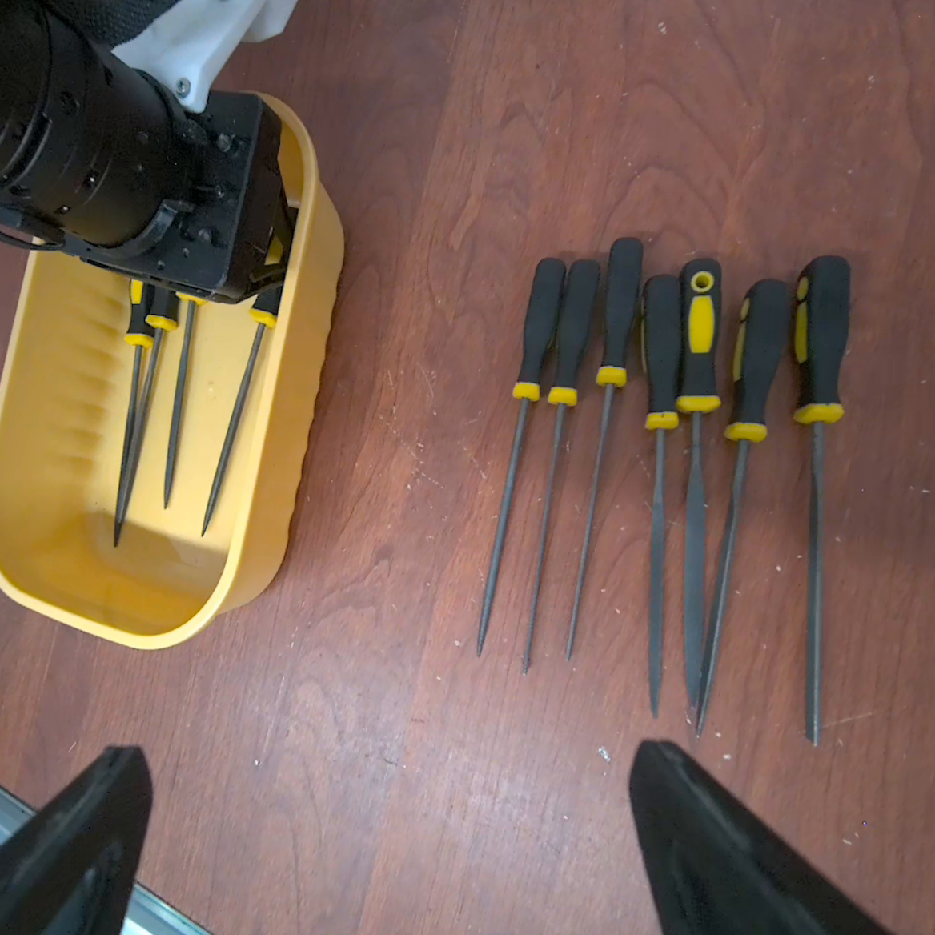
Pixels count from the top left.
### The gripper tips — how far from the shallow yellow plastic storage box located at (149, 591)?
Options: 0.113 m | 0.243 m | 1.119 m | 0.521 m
0.243 m

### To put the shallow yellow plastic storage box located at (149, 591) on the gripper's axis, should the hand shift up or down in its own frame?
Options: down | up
down

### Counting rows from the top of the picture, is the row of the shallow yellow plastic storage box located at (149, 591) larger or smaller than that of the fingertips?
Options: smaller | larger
smaller

